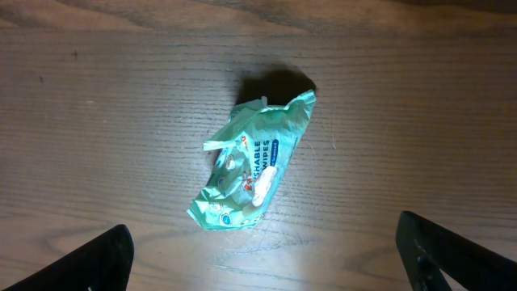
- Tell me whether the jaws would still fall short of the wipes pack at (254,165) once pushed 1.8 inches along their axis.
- Yes
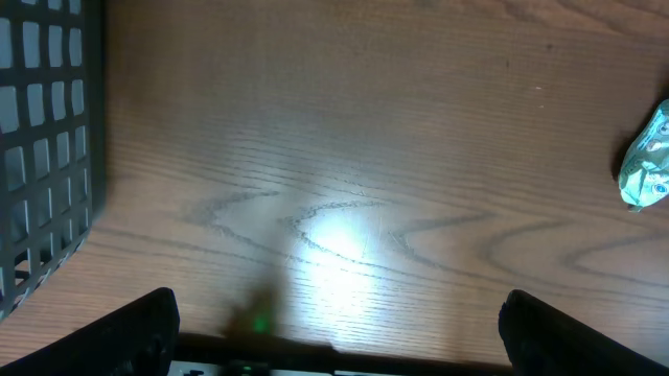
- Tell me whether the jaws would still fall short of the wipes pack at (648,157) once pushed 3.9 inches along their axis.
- Yes
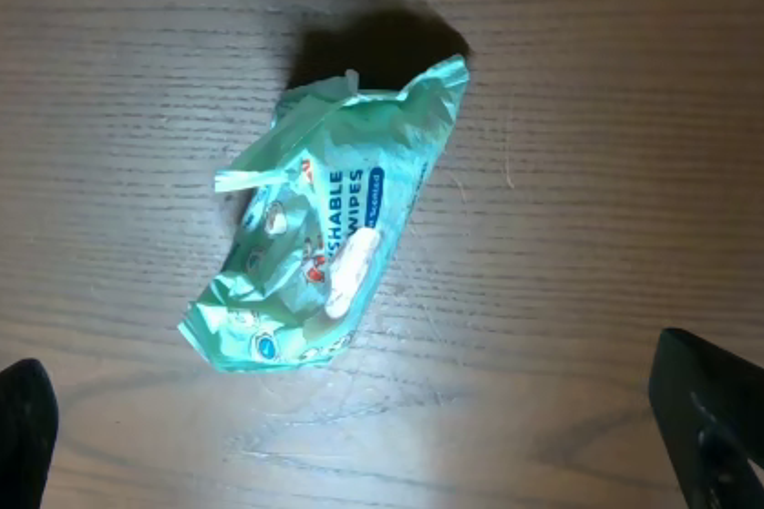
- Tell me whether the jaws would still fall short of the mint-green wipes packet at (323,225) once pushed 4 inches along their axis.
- No
